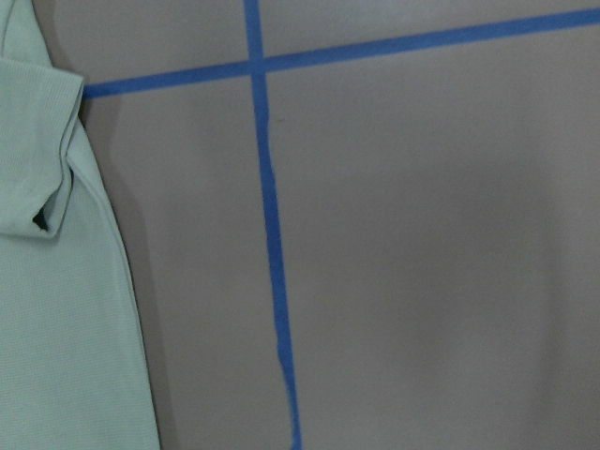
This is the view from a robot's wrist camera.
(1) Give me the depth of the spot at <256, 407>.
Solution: ~0.281 m.
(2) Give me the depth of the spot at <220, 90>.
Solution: ~0.287 m.
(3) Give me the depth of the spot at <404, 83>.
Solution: ~0.272 m.
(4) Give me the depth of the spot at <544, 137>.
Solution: ~0.262 m.
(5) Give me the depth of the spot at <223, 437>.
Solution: ~0.284 m.
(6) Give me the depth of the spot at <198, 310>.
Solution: ~0.287 m.
